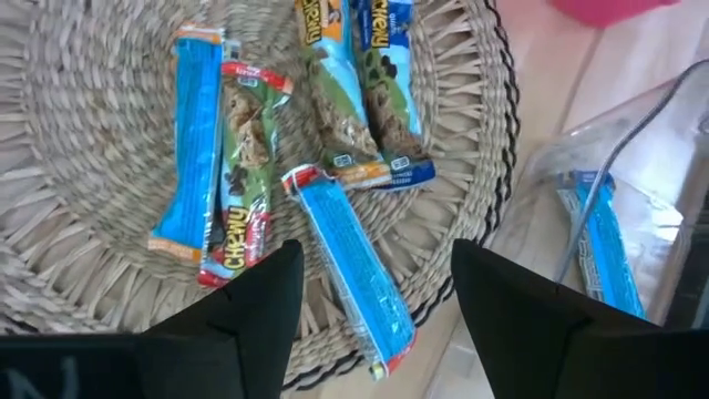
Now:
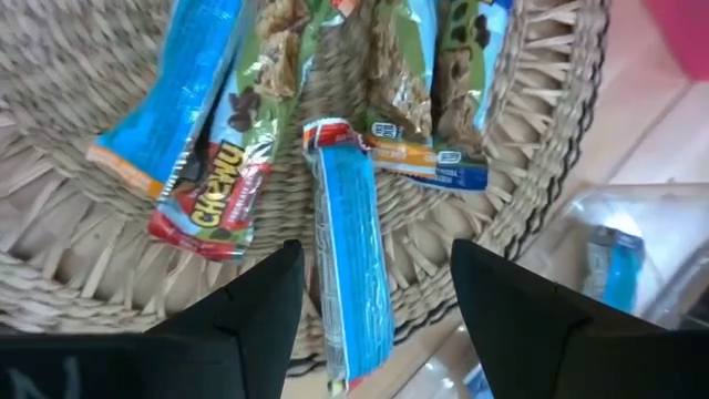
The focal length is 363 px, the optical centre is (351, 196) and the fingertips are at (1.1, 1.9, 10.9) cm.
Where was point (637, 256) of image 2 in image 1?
[604, 187]
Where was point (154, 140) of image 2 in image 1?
[185, 221]
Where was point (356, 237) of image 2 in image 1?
[347, 244]
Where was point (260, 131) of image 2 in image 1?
[252, 191]
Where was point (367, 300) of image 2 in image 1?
[376, 293]
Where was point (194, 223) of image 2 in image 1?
[227, 268]
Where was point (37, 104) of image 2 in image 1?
[111, 225]
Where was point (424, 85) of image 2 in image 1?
[359, 119]
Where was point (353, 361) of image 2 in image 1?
[382, 344]
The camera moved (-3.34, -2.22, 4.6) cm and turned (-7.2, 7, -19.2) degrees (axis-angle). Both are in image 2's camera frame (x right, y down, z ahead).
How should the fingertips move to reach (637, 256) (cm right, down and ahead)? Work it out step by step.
Match in image 1: (604, 187)
Lens distortion: small
With the camera's turn undone = (604, 187) rotated by (7.2, -7, 19.2) degrees = (540, 215)
Parallax in x = 540 - 637 = -97 px
Pixels from centre = 540 - 351 = 189 px
Depth = (focal length * move right - pixels from centre * move ahead) / parallax = (363 * (-3.34) - 189 * 4.6) / (-97) = (-1212.42 - 869.4) / (-97) = -2081.82 / (-97) = 21.5 cm
Right of the camera ≈ 17.2 cm
Down from the camera ≈ 3.6 cm
From the fingertips = (right, down, depth) - fingertips = (17.2, 3.6, 21.5) - (1.1, 1.9, 10.9) = (16.1, 1.7, 10.6) cm
Between the fingers? no
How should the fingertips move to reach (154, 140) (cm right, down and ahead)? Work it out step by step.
Match in image 1: (185, 221)
Lens distortion: small
With the camera's turn undone = (185, 221) rotated by (7.2, -7, 19.2) degrees = (136, 108)
Parallax in y = 108 - 140 = -32 px
Pixels from centre = 108 - 196 = -88 px
Depth = (focal length * move down - pixels from centre * move ahead) / parallax = (363 * (-2.22) - (-88) * 4.6) / (-32) = (-805.86 - (-404.8)) / (-32) = -401.06 / (-32) = 12.5 cm
Right of the camera = (x - centre x) * depth / focal length = (154 - 351) * 12.5 / 363 = -6.8 cm
Down from the camera = (y - centre y) * depth / focal length = (140 - 196) * 12.5 / 363 = -1.9 cm
From the fingertips = (right, down, depth) - fingertips = (-6.8, -1.9, 12.5) - (1.1, 1.9, 10.9) = (-7.9, -3.8, 1.6) cm
Between the fingers? no
